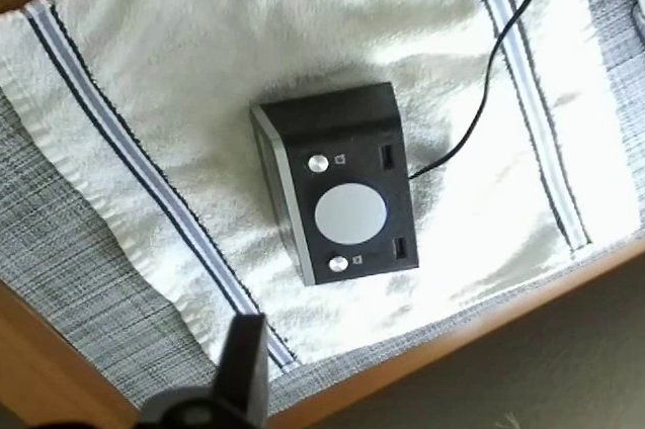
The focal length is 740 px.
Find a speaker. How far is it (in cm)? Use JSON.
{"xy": [332, 153], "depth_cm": 39.5}
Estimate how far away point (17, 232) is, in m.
0.478
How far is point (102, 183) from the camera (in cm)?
46.0
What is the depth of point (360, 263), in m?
0.442
